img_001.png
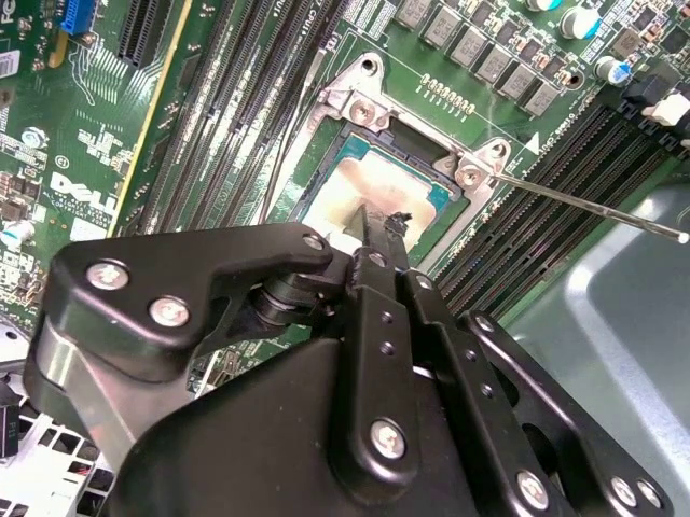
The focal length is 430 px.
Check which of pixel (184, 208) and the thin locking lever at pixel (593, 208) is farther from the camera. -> pixel (184, 208)
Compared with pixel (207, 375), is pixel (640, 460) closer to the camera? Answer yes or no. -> yes
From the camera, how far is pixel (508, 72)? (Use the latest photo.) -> approximately 138 mm
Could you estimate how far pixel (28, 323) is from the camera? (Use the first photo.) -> approximately 207 mm
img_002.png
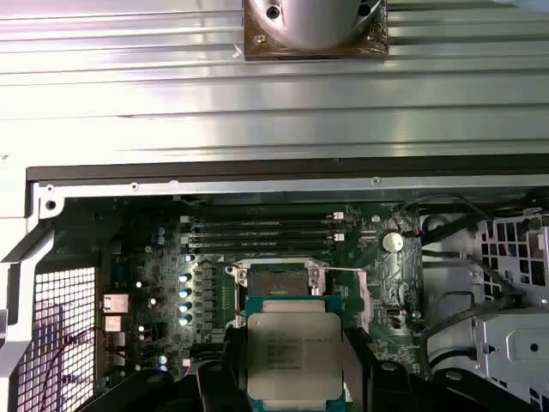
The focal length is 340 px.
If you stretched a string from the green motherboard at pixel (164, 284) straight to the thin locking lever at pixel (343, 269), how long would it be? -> approximately 177 mm
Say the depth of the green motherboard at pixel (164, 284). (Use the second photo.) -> approximately 336 mm
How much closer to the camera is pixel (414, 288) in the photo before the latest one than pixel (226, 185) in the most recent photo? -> 66 mm
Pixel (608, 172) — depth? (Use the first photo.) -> approximately 156 mm
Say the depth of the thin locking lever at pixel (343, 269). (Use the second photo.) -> approximately 328 mm
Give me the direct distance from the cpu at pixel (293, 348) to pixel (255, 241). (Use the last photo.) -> approximately 190 mm
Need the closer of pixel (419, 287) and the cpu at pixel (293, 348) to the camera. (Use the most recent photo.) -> the cpu at pixel (293, 348)
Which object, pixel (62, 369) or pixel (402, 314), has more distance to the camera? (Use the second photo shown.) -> pixel (402, 314)
